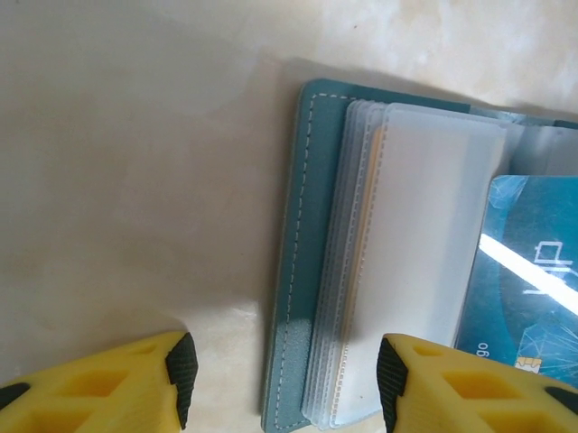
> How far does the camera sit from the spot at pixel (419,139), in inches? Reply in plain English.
The spot at pixel (419,139) is at a depth of 3.5 in.
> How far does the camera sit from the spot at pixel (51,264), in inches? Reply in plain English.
The spot at pixel (51,264) is at a depth of 2.9 in.
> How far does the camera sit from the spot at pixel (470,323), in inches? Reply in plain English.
The spot at pixel (470,323) is at a depth of 5.0 in.
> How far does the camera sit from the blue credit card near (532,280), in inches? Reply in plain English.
The blue credit card near (532,280) is at a depth of 4.7 in.
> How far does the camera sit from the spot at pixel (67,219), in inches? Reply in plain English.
The spot at pixel (67,219) is at a depth of 2.8 in.
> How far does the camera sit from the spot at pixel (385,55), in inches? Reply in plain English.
The spot at pixel (385,55) is at a depth of 3.6 in.
